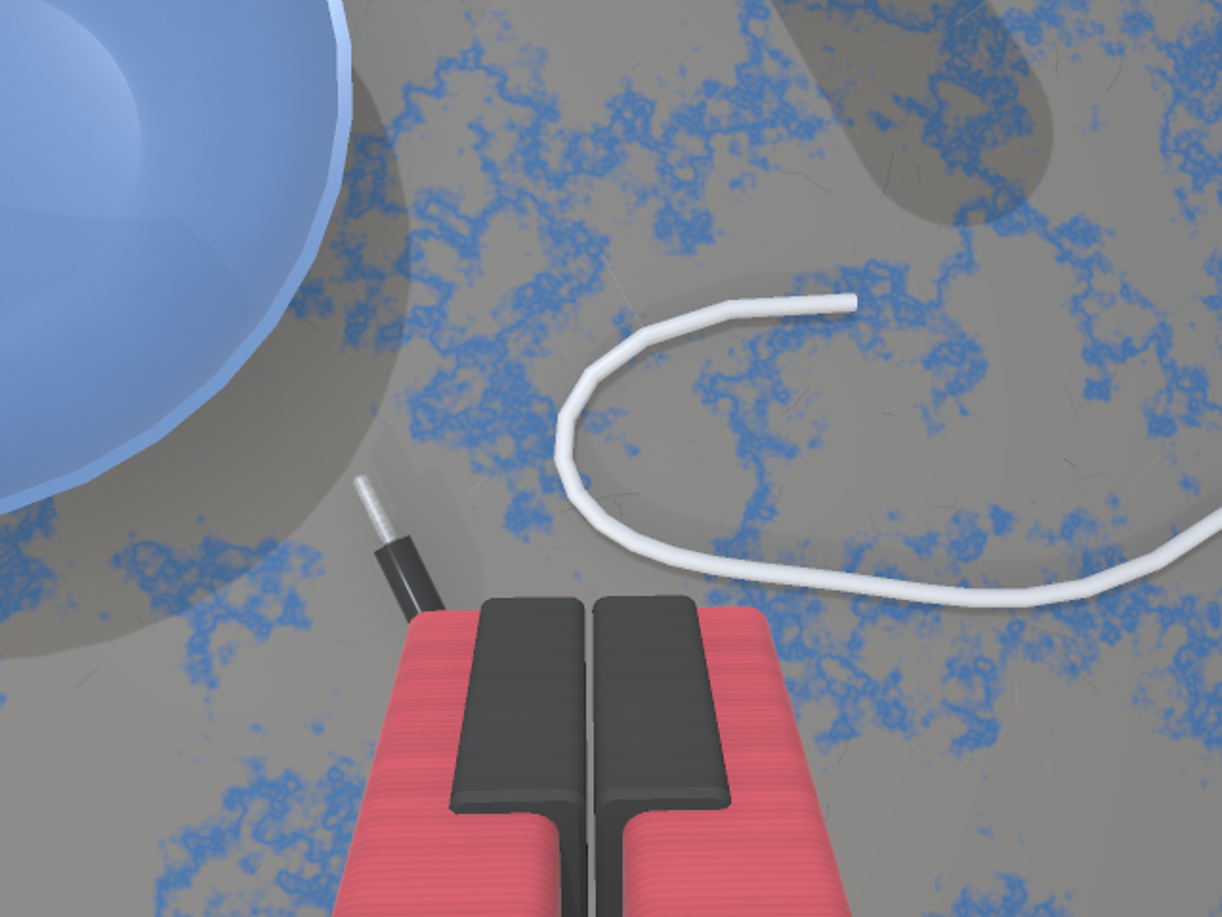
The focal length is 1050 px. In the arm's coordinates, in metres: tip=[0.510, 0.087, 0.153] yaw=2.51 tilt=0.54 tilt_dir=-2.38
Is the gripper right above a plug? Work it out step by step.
Plug: pixel (400, 558)
Going straight down, the gripper lands at: (518, 617)
Gap right in the picture ≈ -0.028 m
Gap up in the picture ≈ 0.014 m
Picture right, in the arm's axes = (cos(yaw), sin(yaw)) = (cos(2.51), sin(2.51)) = (-0.807, 0.590)
Picture up, in the arm's axes = (-sin(yaw), cos(yaw)) = (-0.590, -0.807)
Move = gap right * picture right + gap up * picture up = -0.028 * (-0.807, 0.590) + 0.014 * (-0.590, -0.807) = (0.014, -0.028) m
New position = tip + move = (0.510, 0.087) + (0.014, -0.028) = (0.524, 0.059) m
Distance to move = sqrt(0.014^2 + (-0.028)^2) = 0.031 m
Lined up (within 0.02 m)? 0.031 >= 0.02, so no
